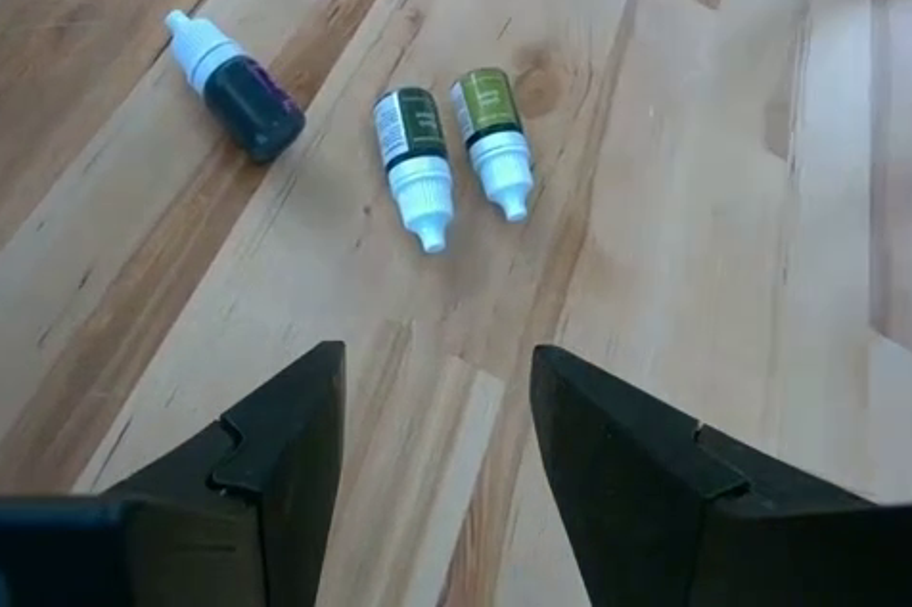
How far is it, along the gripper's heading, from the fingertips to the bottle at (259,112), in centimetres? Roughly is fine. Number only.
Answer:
8
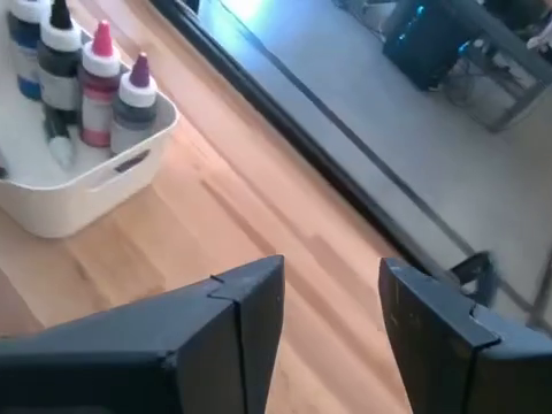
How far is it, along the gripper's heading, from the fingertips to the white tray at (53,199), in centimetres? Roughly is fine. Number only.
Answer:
14
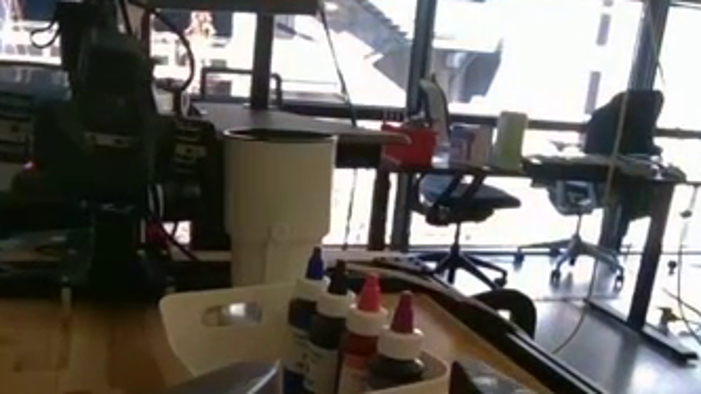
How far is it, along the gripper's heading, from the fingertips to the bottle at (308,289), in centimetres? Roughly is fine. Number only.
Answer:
41
